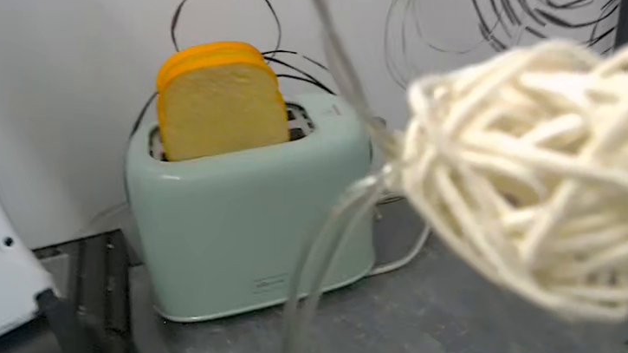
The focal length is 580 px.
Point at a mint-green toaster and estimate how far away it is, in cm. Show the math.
Position in the image: (232, 211)
Edges: (136, 222), (339, 196)
Span in pixels = √((339 - 136)² + (222 - 196)²) = 205 px
True span ≈ 18.1 cm
Distance = focal length · true span / span in pixels = 580 · 18.1 / 205 = 51.2 cm
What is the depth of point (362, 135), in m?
0.541
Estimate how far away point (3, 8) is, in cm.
57.8
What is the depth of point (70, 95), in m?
0.633
